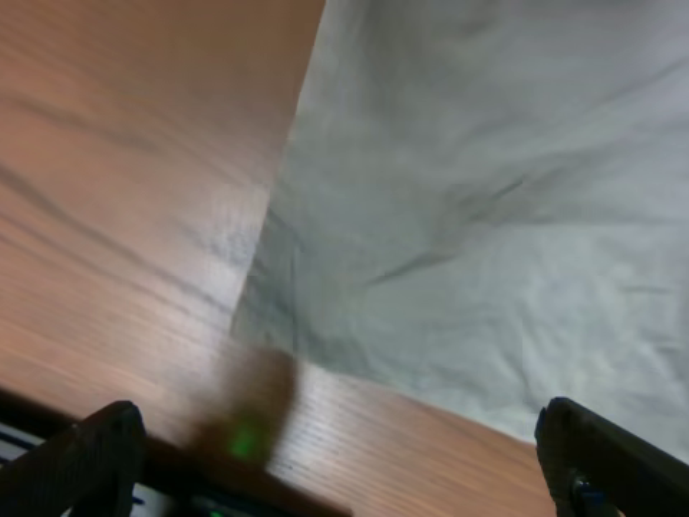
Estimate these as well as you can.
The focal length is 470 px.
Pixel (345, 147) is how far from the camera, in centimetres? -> approximately 25.9 cm
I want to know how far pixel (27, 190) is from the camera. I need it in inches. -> approximately 10.6 in
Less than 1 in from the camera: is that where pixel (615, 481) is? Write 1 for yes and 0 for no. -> 0
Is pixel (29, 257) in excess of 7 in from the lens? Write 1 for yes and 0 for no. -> 1
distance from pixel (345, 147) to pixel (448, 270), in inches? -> approximately 3.8 in
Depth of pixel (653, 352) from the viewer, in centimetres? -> approximately 29.7 cm
